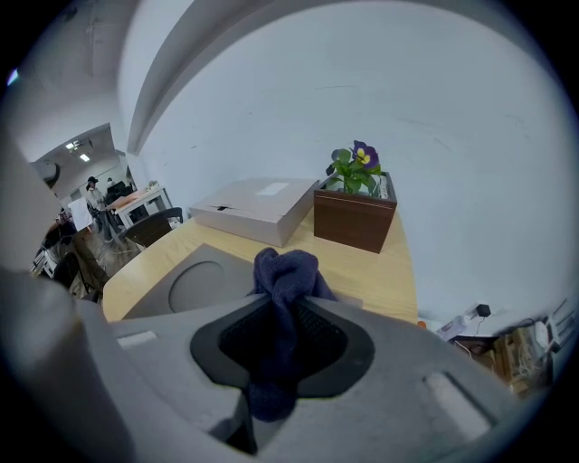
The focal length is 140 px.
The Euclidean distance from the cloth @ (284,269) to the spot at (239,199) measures 0.27m.
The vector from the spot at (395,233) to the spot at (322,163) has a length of 0.26m.
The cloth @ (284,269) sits 0.11m from the camera.
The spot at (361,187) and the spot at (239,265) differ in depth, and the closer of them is the spot at (239,265).
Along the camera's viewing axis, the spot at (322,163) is 0.36m out.
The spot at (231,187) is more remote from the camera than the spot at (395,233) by 0.19m.
